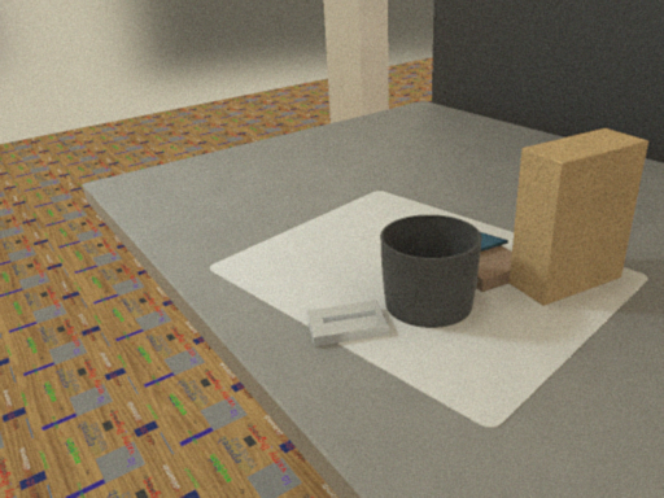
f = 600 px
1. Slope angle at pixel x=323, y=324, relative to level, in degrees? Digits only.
6
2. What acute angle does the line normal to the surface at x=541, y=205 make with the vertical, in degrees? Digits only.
90
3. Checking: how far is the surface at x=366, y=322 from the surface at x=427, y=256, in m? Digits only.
0.10
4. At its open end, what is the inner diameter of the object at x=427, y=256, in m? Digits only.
0.08
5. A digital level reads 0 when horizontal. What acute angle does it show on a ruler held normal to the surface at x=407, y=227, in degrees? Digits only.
1
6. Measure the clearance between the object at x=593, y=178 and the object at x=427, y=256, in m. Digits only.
0.04
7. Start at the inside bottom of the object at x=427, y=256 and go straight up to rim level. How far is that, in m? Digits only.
0.06
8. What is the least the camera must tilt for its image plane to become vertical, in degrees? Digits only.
28
